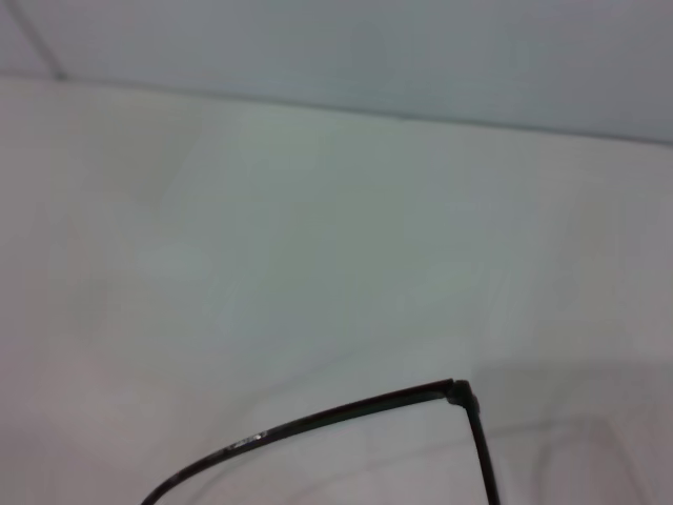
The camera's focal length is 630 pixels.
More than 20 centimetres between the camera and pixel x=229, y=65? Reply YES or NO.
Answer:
YES
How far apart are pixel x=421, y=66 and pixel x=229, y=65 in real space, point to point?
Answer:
11.4 centimetres
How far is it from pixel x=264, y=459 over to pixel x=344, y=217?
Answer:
13.4 centimetres
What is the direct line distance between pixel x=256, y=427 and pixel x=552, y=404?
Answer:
13.3 centimetres
